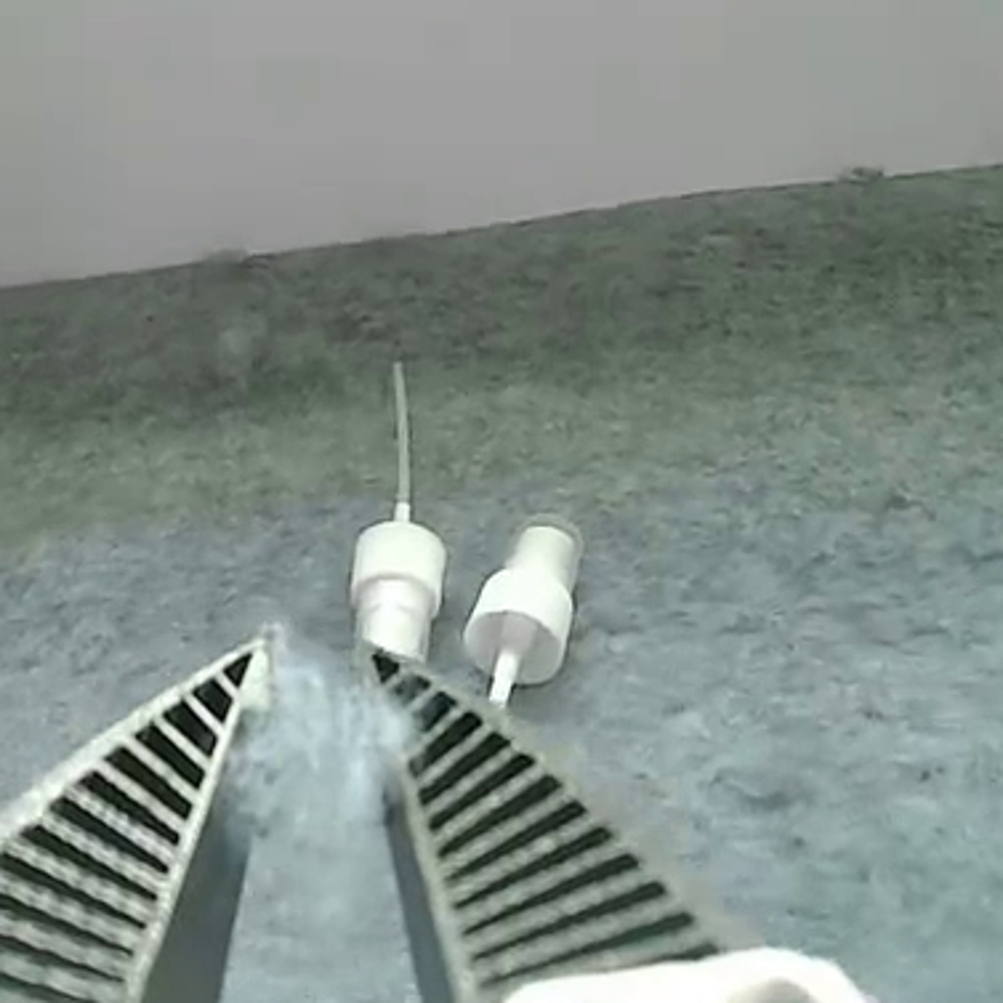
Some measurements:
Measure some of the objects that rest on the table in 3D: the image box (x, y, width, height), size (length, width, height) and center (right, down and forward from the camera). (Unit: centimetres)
- white spray pump nozzle: [463, 519, 120, 186]; [4.9, 2.2, 2.1]; [0.8, 2.6, 28.7] cm
- white spray pump nozzle: [351, 362, 96, 298]; [9.0, 2.1, 2.1]; [-2.5, 0.8, 31.0] cm

